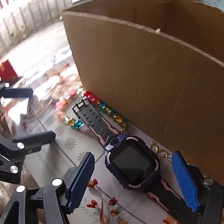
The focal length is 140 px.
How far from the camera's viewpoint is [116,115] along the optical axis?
171 mm

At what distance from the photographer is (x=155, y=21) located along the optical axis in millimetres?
223

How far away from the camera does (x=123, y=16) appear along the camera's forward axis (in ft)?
0.57

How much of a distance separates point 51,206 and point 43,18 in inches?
109.53

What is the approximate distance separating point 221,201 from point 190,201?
0.02 metres

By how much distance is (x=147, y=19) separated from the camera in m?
0.21

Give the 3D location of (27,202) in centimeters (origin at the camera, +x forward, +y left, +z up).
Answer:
(5.8, 5.4, -5.1)

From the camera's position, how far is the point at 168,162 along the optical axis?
0.14 m

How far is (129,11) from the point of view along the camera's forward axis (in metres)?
0.17

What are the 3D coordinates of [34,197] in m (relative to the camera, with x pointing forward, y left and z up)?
(0.065, 0.052, -0.052)

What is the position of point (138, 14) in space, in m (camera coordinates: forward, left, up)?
(0.188, -0.038, 0.164)

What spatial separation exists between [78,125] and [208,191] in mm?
155

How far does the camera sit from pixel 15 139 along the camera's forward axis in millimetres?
120

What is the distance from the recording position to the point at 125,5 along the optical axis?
159 millimetres

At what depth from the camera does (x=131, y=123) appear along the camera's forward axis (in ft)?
0.54

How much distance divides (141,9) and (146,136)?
203 millimetres

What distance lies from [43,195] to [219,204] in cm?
9.7
